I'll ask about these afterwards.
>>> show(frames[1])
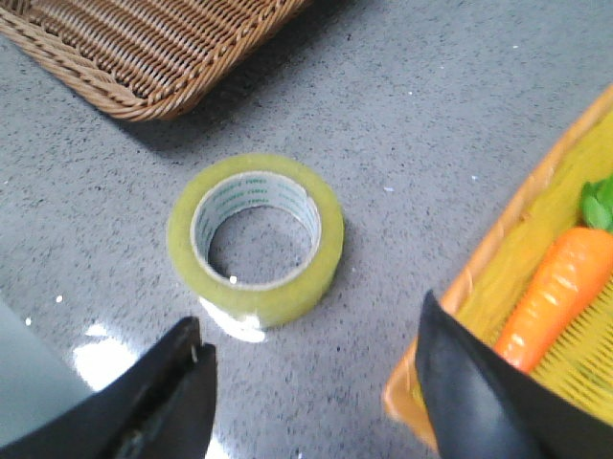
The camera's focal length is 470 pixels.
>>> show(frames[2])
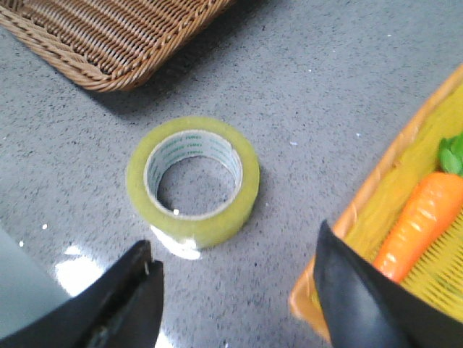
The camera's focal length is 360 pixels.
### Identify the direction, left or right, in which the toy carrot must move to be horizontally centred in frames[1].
Left

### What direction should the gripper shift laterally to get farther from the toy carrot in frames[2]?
Left

